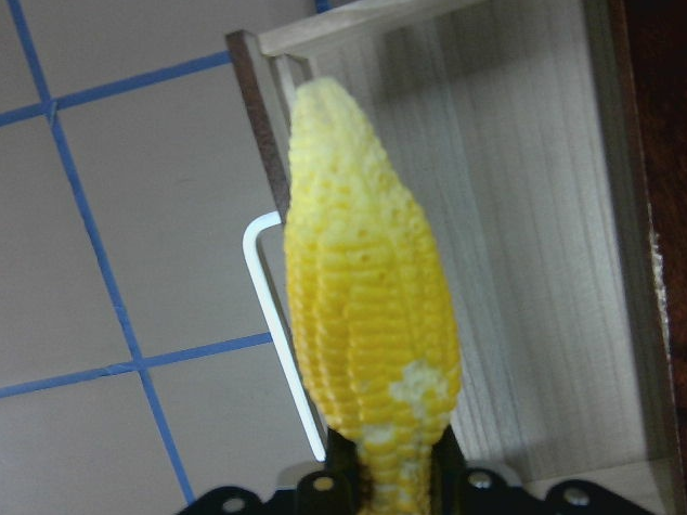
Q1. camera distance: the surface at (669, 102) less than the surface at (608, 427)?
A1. yes

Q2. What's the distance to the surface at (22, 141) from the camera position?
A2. 431 mm

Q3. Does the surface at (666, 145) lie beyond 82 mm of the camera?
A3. yes

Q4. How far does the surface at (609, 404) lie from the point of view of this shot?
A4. 309 mm

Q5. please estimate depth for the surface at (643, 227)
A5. 223 mm

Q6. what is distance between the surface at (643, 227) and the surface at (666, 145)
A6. 39 mm

